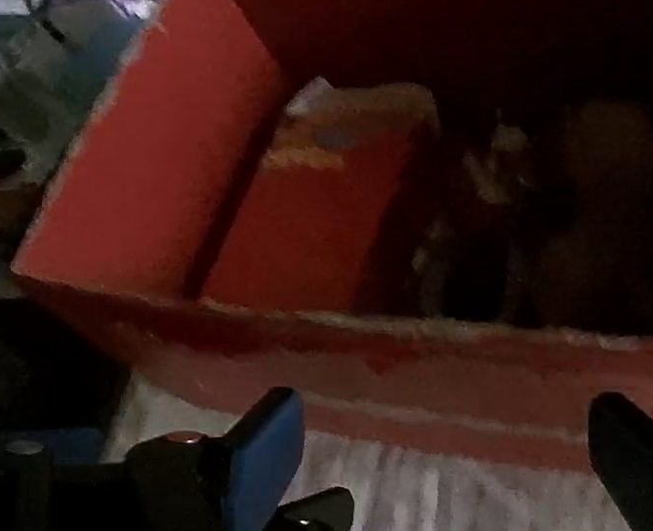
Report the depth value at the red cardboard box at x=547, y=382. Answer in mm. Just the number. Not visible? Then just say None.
171
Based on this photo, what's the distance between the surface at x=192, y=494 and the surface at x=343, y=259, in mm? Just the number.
224
